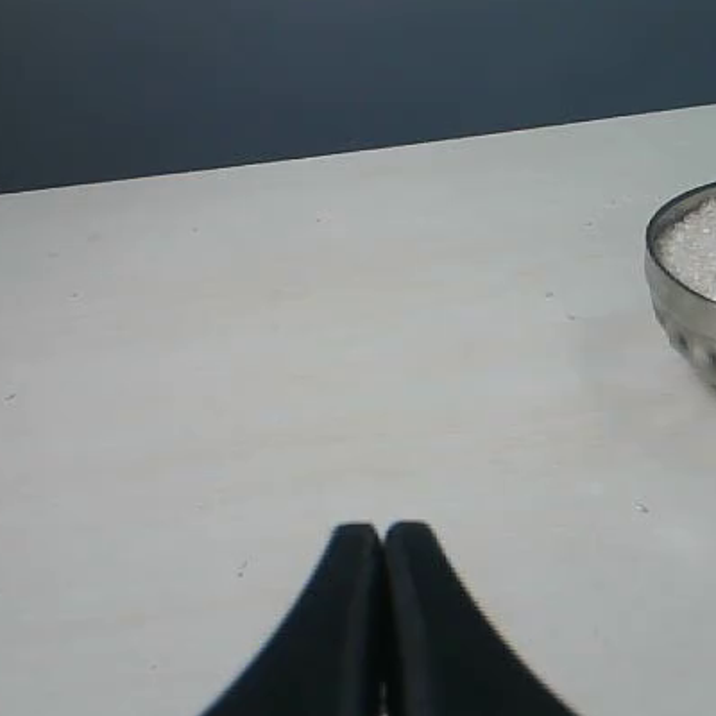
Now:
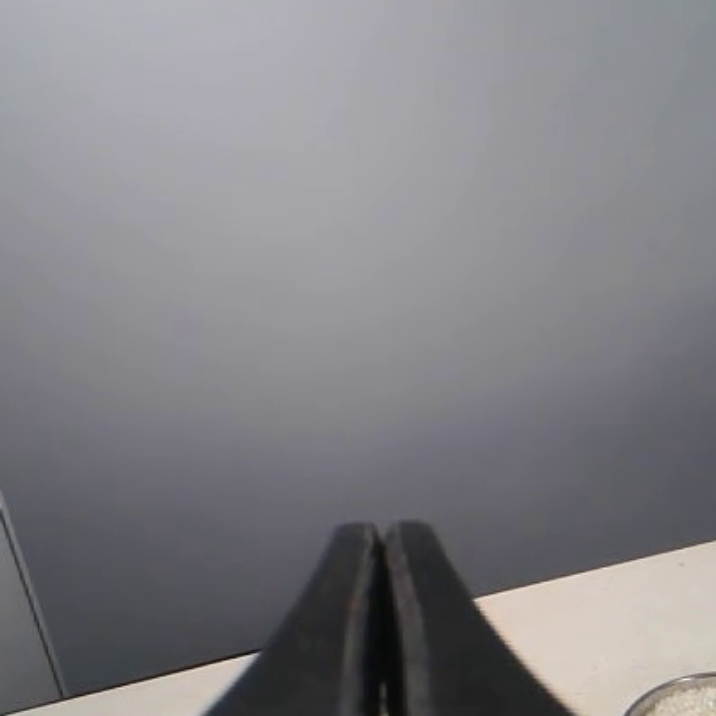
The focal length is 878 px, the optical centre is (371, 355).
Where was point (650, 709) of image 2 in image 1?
[694, 210]
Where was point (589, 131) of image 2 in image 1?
out of view
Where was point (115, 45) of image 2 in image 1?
out of view
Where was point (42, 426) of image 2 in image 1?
out of view
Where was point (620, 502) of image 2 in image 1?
[653, 79]
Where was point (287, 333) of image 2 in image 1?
out of view
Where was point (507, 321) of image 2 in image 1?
out of view
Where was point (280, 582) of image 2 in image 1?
[241, 128]
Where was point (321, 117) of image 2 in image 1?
out of view
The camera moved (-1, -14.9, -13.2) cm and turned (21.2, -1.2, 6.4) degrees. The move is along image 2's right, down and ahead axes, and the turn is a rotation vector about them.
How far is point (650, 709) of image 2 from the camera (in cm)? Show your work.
Match in image 1: (694, 210)
Lens distortion: small
With the camera's turn undone = (694, 210) rotated by (-21.2, 1.2, -6.4) degrees = (715, 501)
Parallax in y = 501 - 709 = -208 px
Pixels from centre = 501 - 355 = 146 px
Depth = (focal length * move down - pixels from centre * move ahead) / parallax = (878 * (-14.9) - 146 * (-13.2)) / (-208) = (-13082.2 - (-1927.2)) / (-208) = -11155 / (-208) = 53.6 cm
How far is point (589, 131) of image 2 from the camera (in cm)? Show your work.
Match in image 1: out of view, so can't triangulate
Estimated depth ≈ 94.6 cm
